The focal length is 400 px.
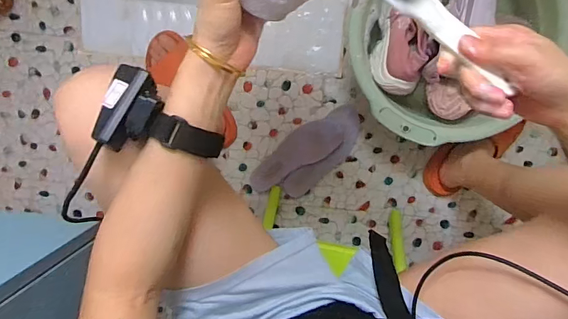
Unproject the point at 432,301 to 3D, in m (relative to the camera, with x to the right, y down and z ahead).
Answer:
(0.181, 0.172, 0.481)

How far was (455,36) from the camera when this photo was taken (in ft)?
1.057

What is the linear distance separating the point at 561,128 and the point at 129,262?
372 millimetres

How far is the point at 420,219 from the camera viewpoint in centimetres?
79.9

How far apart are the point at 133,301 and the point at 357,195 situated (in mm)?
554

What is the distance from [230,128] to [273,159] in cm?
10.6

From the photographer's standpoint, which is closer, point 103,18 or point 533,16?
point 533,16

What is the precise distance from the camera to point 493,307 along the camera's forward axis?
17.20 inches

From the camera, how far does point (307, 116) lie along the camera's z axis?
2.590ft

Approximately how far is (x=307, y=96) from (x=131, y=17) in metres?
0.374

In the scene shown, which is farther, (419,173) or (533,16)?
(419,173)

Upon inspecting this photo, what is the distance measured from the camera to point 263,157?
0.811m

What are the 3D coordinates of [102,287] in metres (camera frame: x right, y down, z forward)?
(-0.147, 0.104, 0.331)

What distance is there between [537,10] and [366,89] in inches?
11.71

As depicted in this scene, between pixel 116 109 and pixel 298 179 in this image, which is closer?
pixel 116 109

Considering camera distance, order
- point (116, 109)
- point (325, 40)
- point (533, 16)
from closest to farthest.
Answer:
point (116, 109) < point (533, 16) < point (325, 40)

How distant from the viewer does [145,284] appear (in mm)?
339

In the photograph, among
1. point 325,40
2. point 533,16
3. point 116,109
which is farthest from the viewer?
point 325,40

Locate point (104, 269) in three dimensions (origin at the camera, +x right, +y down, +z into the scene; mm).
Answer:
(-147, 90, 334)

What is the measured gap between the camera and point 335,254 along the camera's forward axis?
61.6cm

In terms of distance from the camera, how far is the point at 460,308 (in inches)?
18.07

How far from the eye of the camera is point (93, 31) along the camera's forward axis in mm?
789

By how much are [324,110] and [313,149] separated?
81 millimetres
